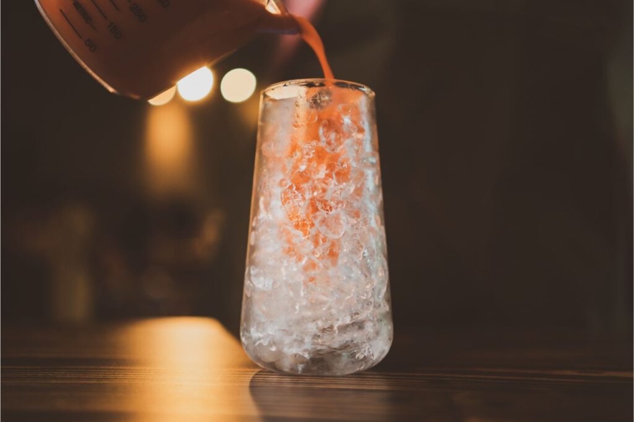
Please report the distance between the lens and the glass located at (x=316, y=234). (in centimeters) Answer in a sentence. From the lens, the glass located at (x=316, y=234) is about 35.2 centimeters away.
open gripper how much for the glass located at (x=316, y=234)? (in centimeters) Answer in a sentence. Side to side, the width of the glass located at (x=316, y=234) is about 6.6 centimeters.
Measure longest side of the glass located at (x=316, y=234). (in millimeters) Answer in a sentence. The estimate for the length of the glass located at (x=316, y=234) is 145 millimeters.
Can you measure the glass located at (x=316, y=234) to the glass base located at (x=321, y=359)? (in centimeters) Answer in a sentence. distance from the glass located at (x=316, y=234) to the glass base located at (x=321, y=359) is roughly 6.1 centimeters
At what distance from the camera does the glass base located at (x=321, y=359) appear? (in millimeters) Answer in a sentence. Relative to the camera, the glass base located at (x=321, y=359) sits at a depth of 351 millimeters.
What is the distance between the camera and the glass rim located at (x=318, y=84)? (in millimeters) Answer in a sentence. Seen from the camera, the glass rim located at (x=318, y=84) lies at a depth of 362 millimeters.
